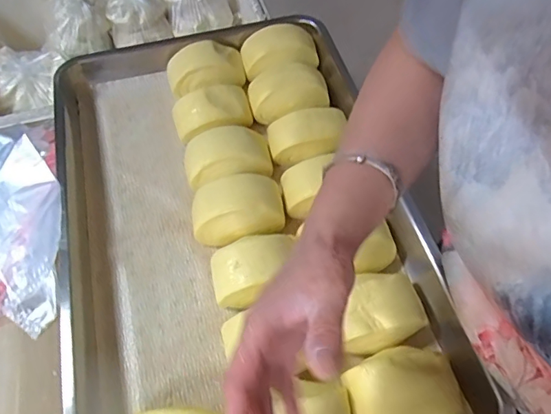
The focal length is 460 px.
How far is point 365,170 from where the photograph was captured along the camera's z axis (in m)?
0.348

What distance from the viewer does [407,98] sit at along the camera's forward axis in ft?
1.254

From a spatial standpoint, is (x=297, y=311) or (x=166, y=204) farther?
(x=166, y=204)

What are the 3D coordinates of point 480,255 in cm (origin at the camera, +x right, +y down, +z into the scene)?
(11.1, 2.7, 26.4)

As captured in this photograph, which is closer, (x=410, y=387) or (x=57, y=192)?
(x=410, y=387)

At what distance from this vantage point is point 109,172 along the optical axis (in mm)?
607

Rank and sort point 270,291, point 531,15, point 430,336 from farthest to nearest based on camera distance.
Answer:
point 430,336, point 270,291, point 531,15

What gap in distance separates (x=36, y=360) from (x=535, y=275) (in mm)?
508

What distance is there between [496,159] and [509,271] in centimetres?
5.9

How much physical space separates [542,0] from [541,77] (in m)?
0.034

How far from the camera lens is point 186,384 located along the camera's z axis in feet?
1.534

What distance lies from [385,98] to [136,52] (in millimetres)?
426

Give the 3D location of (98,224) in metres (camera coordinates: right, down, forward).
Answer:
(-0.219, 0.022, 0.557)

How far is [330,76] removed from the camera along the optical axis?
26.18 inches

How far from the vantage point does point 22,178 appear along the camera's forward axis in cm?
53.8

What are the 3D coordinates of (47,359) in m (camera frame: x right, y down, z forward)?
(-0.263, 0.176, 0.515)

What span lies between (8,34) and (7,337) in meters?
0.729

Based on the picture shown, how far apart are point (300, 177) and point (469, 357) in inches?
10.36

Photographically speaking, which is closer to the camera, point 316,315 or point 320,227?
point 316,315

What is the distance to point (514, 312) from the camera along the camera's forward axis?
0.251 metres

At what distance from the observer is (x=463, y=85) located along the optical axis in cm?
25.3

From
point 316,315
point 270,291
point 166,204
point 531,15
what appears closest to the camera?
point 531,15

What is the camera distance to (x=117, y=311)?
0.505 metres
